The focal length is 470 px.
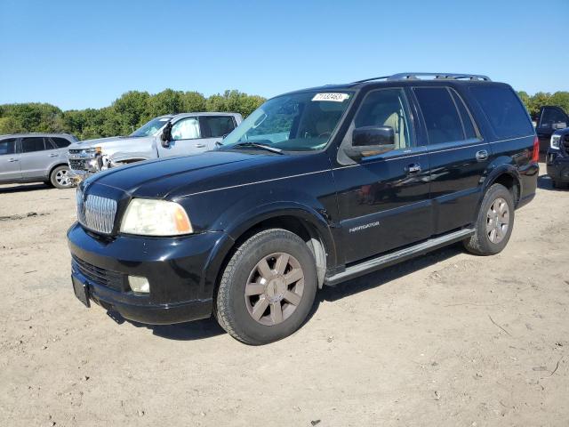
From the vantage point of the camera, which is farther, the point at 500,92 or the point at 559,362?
the point at 500,92

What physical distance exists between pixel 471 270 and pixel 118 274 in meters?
3.62

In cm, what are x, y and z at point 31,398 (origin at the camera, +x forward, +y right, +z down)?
(289, -156, 114)

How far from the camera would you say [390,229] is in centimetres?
407

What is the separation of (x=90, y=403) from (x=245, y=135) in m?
2.75

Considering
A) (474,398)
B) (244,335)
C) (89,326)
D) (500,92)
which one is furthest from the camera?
(500,92)

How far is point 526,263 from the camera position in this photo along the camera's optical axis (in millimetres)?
5152

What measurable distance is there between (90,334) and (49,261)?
8.16 feet

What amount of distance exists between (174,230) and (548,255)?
14.6 feet

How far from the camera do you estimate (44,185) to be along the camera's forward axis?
15.6m

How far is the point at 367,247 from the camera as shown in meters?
3.95

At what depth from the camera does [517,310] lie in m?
3.95

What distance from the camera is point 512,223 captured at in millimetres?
5629

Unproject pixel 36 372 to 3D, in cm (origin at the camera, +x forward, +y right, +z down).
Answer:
(321, -169, 108)

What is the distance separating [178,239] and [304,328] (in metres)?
1.33

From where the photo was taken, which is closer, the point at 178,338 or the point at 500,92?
the point at 178,338

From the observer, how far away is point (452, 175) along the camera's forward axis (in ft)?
15.3

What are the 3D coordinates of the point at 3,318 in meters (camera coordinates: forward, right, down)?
(4.11, -2.46, 0.91)

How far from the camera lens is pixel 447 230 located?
4.79m

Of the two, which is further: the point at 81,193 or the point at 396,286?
the point at 396,286

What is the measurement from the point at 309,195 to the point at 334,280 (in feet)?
2.40

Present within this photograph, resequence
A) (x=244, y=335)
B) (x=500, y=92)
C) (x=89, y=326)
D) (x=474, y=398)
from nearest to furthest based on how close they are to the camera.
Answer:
(x=474, y=398), (x=244, y=335), (x=89, y=326), (x=500, y=92)

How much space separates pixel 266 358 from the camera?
10.9 feet
